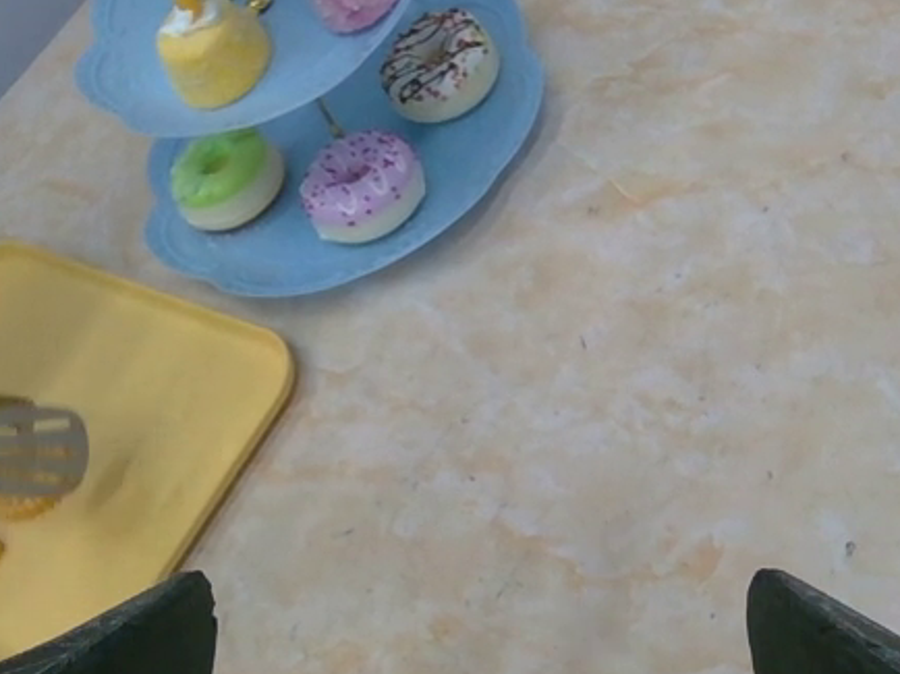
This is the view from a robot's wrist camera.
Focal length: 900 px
With x increasing rightward in the image, would sorting the list [the yellow pastry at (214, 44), the purple donut] by descending x leave it unchanged? -> No
After turning the image 90 degrees clockwise, is the yellow pastry below or above the purple donut? -> Above
